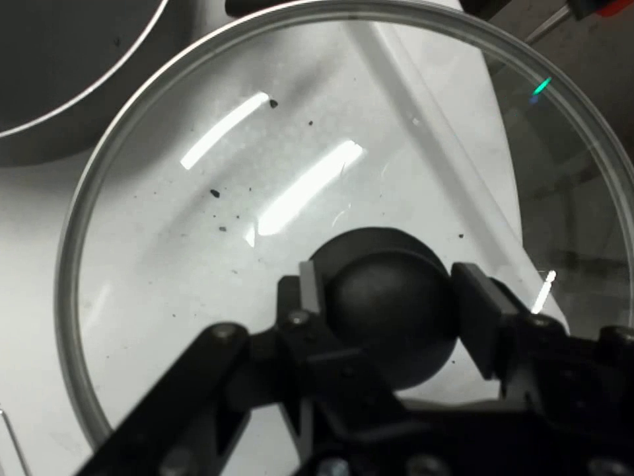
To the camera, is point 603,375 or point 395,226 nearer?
point 603,375

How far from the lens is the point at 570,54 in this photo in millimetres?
1237

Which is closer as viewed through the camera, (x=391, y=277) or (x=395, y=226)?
(x=391, y=277)

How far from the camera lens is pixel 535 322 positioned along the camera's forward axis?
0.418 feet

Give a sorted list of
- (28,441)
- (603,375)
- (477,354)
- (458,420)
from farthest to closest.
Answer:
(28,441), (477,354), (603,375), (458,420)

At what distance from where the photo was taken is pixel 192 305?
1.087ft

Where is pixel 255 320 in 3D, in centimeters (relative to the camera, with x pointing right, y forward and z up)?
(-4.3, 33.6, -5.7)

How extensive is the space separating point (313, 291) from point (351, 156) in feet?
0.69

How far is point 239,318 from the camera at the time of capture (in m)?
0.33

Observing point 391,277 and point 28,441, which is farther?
point 28,441

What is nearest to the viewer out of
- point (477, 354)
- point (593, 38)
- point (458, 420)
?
point (458, 420)

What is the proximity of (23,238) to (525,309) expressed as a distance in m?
0.32

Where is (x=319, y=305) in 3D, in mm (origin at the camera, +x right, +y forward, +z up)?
(1, 136, -19)

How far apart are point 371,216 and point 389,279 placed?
0.18 m

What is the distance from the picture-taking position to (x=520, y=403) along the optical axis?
4.11 inches

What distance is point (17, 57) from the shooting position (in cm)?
32.7

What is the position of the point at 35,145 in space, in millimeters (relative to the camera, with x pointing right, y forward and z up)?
(-151, 255, 50)

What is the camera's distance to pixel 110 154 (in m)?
0.20

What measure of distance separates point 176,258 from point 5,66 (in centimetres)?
17.8

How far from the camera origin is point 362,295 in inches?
6.42

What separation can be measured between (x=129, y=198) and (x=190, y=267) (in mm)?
63

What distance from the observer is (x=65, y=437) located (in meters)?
0.33

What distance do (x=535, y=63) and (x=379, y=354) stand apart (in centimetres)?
15.0
